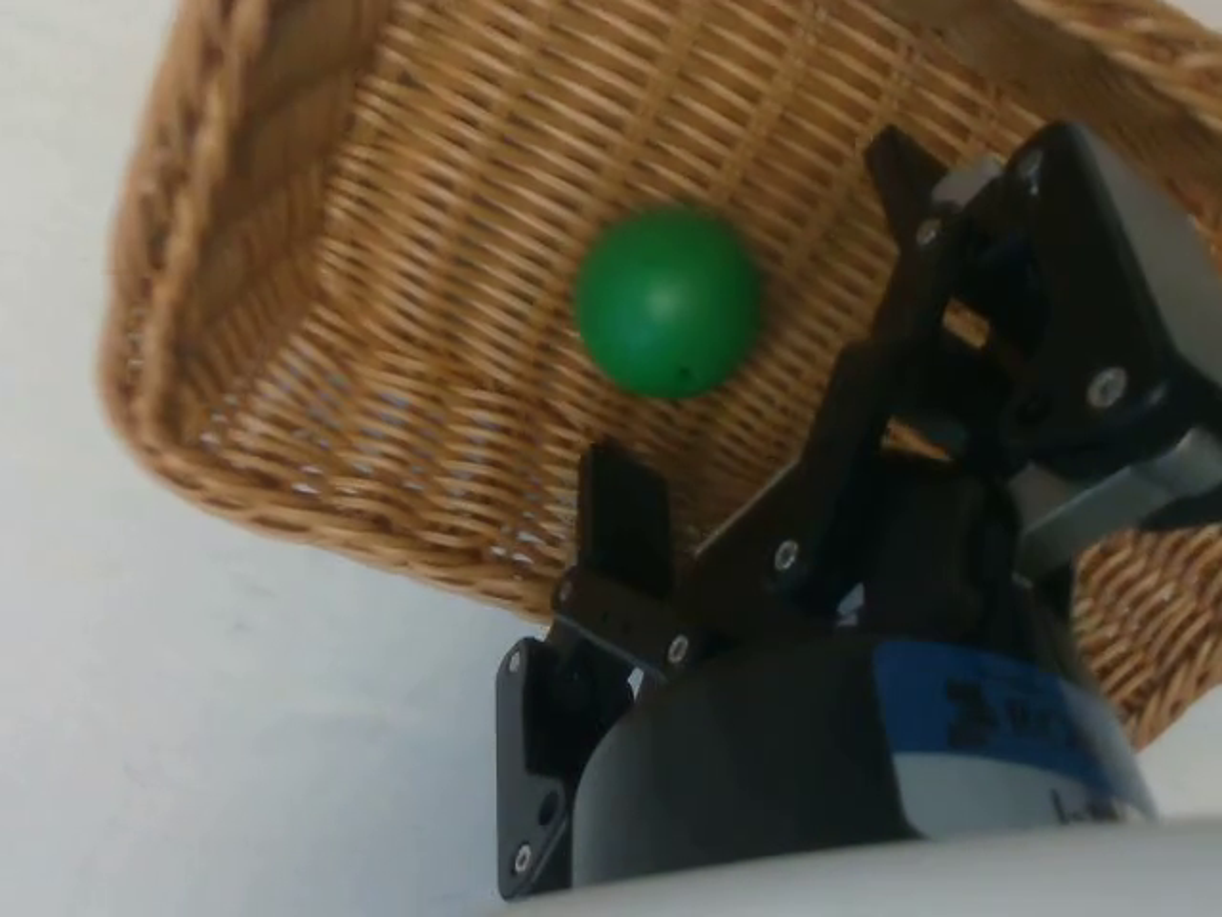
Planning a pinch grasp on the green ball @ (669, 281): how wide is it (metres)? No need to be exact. Approx. 0.04 m
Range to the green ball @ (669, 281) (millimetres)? Approx. 263 mm
